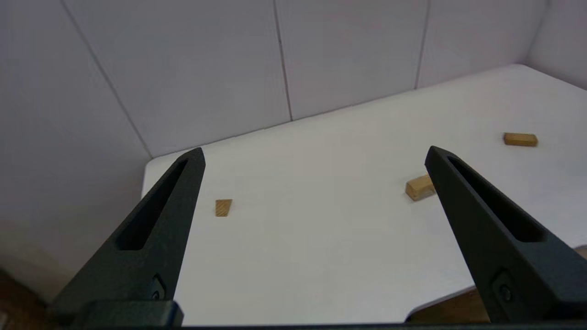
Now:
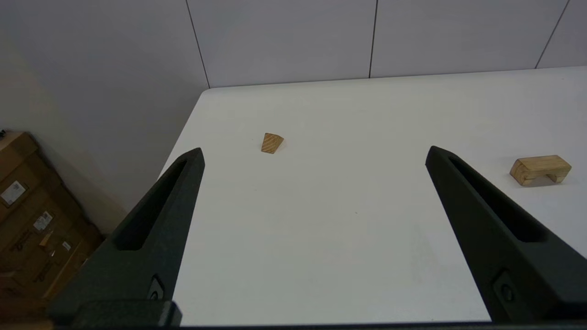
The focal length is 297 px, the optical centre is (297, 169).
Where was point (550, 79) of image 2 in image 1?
[427, 96]
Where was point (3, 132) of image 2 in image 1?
out of view
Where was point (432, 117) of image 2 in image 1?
[346, 152]
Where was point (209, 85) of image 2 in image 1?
[151, 155]
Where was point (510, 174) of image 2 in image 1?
[405, 193]
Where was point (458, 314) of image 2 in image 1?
[382, 314]
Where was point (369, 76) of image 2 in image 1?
[292, 119]
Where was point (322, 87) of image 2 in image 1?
[253, 139]
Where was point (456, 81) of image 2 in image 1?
[361, 112]
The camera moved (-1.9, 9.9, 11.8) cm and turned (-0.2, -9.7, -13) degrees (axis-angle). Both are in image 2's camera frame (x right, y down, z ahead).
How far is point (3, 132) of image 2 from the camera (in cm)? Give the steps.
In image 1: out of view, so can't triangulate
Depth ≈ 86.0 cm
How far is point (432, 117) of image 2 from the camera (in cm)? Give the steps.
In image 1: (346, 152)
Lens distortion: small
Without the rotation = (346, 152) rotated by (0.2, 9.7, 13) degrees = (402, 168)
Parallax in y = 168 − 117 = 51 px
Pixels from centre = 168 − 169 = -1 px
Depth = (focal length × move down − pixels from centre × move ahead) / parallax = (297 × 9.9 − (-1) × 11.8) / 51 = (2940.3 − (-11.8)) / 51 = 2952.1 / 51 = 57.9 cm
